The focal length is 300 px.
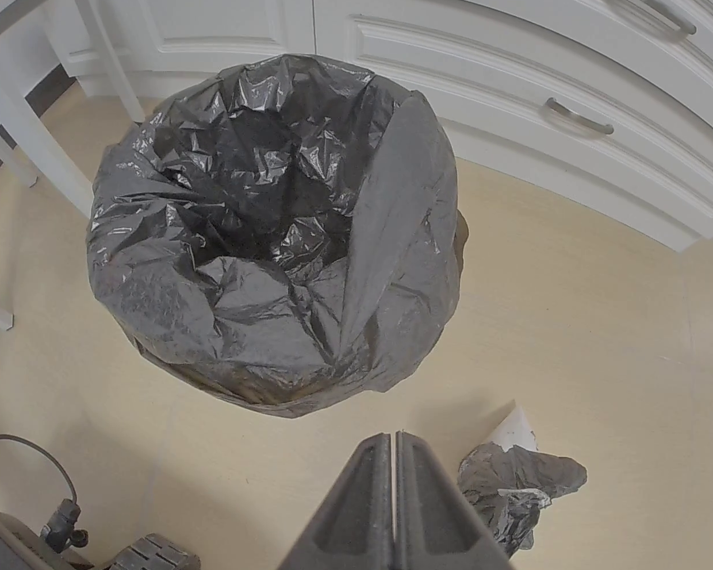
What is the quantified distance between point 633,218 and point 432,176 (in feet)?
1.879

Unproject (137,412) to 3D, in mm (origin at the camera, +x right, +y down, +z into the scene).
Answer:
(-290, 165, 325)

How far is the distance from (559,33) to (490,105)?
0.145 m

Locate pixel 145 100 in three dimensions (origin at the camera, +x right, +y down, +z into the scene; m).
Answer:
(-0.527, -0.443, 0.575)

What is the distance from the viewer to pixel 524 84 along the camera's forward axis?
12.52 inches

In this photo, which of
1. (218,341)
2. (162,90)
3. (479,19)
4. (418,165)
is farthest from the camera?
(162,90)

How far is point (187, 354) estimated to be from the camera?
96mm

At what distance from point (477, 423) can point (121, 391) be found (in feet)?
1.535

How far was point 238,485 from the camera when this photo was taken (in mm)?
297

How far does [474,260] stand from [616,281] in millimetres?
277

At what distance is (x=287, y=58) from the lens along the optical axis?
19.0 centimetres

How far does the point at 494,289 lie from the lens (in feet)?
1.298

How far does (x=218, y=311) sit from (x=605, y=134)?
20.45 inches

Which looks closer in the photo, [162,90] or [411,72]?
[411,72]

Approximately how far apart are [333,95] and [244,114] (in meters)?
0.068

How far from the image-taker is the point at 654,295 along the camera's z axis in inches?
15.35

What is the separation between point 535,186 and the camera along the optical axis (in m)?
0.473

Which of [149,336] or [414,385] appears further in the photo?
[414,385]

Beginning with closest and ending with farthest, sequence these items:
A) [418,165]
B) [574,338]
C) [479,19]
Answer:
[418,165]
[479,19]
[574,338]

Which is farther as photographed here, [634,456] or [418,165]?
[634,456]

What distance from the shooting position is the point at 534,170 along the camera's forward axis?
0.445 m

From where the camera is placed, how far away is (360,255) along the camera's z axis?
10.6cm

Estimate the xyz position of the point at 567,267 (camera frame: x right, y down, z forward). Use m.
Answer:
(0.338, -0.028, 0.410)
